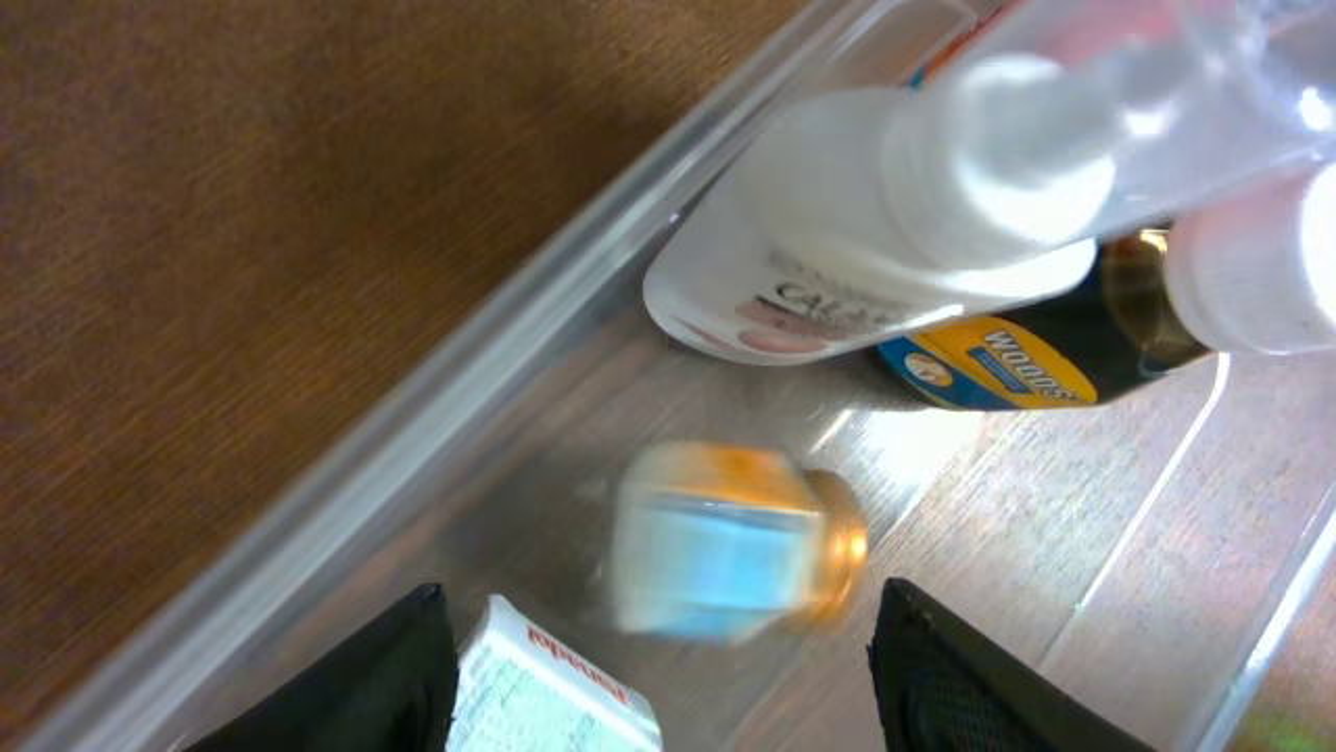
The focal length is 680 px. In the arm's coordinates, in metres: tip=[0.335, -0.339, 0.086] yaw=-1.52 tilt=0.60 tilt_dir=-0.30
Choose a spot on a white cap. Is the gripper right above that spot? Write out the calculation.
White cap: at (1249, 260)
Going straight down, the gripper lands at: (586, 533)
Gap right in the picture ≈ 0.092 m
Gap up in the picture ≈ 0.054 m
Picture right, in the arm's axes = (cos(yaw), sin(yaw)) = (cos(-1.52), sin(-1.52)) = (0.051, -0.999)
Picture up, in the arm's axes = (-sin(yaw), cos(yaw)) = (0.999, 0.051)
Move = gap right * picture right + gap up * picture up = 0.092 * (0.051, -0.999) + 0.054 * (0.999, 0.051) = (0.059, -0.089) m
Target = tip + move = (0.335, -0.339) + (0.059, -0.089) = (0.394, -0.428) m
Distance to move = sqrt(0.059^2 + (-0.089)^2) = 0.107 m
Lined up (within 0.02 m)? 0.107 >= 0.02, so no
